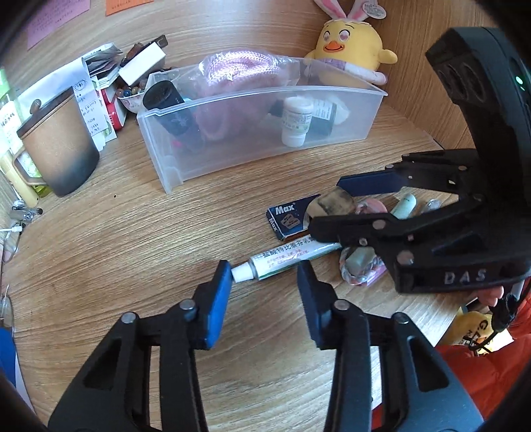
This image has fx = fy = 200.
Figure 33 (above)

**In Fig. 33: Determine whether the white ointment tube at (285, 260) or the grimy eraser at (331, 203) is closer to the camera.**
The white ointment tube.

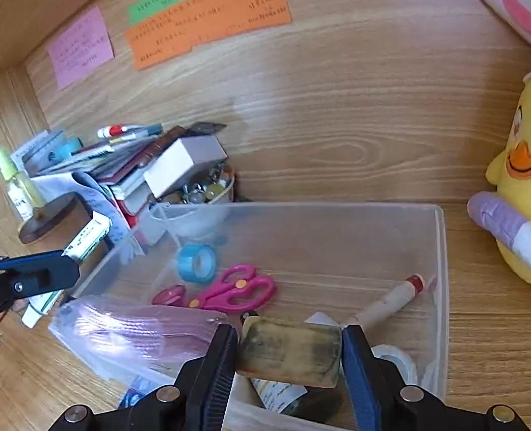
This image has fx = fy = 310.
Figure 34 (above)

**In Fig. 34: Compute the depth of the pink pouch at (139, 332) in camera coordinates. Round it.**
~0.14 m.

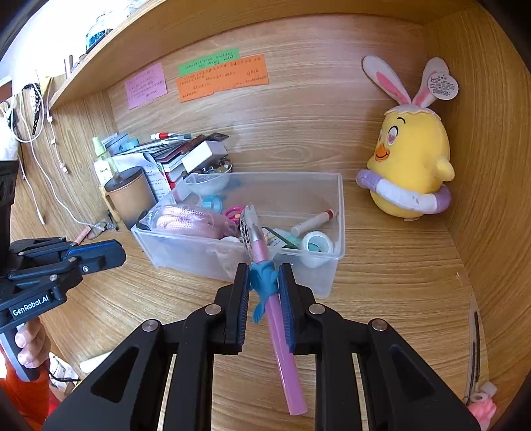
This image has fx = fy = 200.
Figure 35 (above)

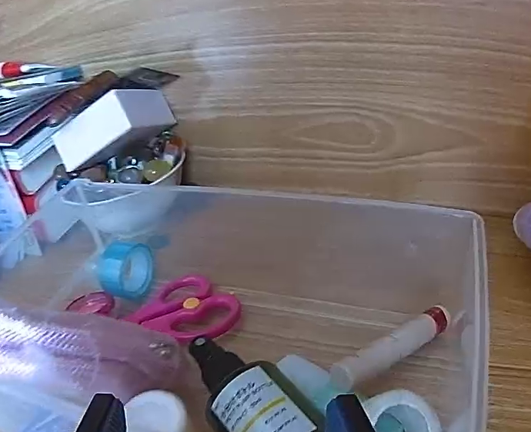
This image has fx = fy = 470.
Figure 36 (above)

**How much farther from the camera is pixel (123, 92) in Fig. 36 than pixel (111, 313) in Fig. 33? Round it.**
0.24 m.

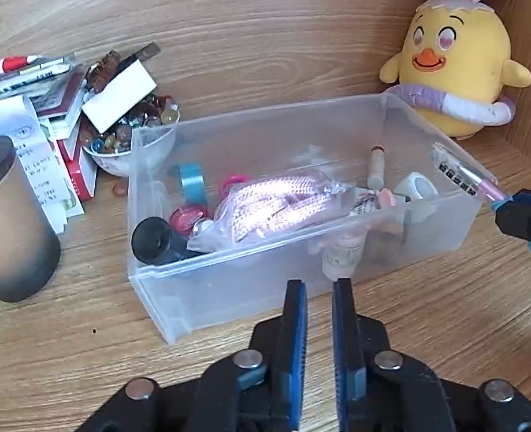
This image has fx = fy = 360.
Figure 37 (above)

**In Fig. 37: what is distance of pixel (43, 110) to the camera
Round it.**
~0.25 m.

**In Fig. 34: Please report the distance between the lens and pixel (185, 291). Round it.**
~0.27 m.

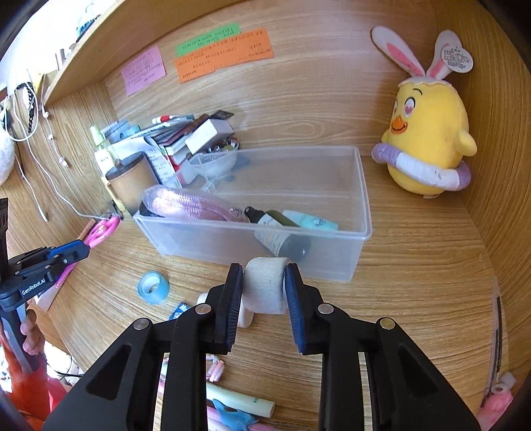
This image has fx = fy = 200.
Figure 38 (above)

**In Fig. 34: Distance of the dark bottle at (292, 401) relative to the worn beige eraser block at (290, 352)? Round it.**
~0.05 m.

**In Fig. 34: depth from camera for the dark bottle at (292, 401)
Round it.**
~0.14 m.

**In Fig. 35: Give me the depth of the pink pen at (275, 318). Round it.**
~0.10 m.

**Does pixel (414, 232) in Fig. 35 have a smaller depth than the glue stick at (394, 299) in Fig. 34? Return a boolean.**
False

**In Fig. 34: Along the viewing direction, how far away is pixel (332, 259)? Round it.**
~0.26 m.

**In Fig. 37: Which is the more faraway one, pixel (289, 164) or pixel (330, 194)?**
Pixel (289, 164).

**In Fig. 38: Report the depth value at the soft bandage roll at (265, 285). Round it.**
~0.11 m.

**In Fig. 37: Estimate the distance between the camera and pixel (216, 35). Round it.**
~0.37 m.

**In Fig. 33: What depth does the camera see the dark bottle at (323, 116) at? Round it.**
~0.18 m.

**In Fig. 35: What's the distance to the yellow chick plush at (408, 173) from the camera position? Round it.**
~0.21 m.

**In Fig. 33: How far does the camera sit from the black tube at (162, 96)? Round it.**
~0.11 m.

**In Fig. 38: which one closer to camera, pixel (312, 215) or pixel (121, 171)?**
Pixel (312, 215).

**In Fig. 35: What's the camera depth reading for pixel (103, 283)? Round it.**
~0.26 m.

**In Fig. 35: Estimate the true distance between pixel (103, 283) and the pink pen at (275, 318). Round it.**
~0.33 m.

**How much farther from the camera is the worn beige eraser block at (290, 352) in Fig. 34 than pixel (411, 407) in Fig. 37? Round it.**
0.05 m.

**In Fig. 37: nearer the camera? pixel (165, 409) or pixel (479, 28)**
Pixel (165, 409).

